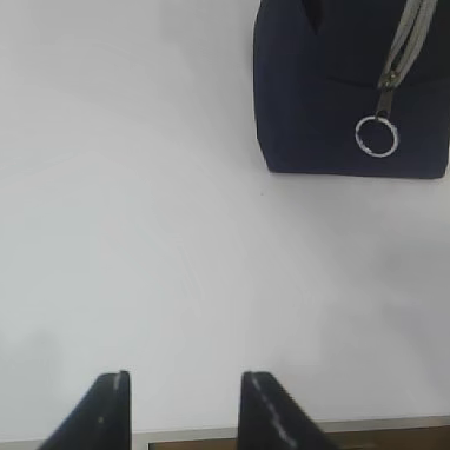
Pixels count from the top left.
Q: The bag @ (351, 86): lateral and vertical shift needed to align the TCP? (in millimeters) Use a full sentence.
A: Depth aside, aligning with the bag @ (351, 86) needs a move of 109 mm to the right and 43 mm up.
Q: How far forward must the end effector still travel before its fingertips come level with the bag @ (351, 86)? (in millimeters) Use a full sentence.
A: Counting only the direction the gripper points, the bag @ (351, 86) is ahead of the jaw tips by 286 mm.
